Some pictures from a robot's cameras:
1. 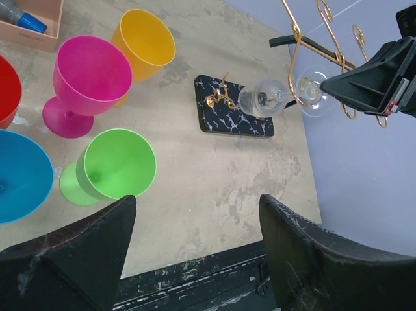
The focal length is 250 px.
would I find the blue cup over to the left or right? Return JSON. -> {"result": "left"}
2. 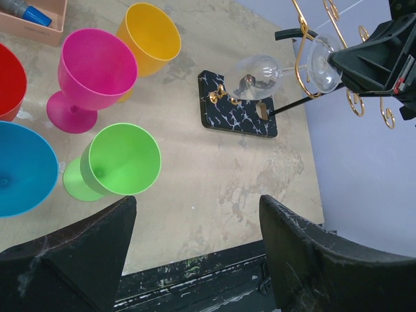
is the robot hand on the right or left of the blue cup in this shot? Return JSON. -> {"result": "right"}
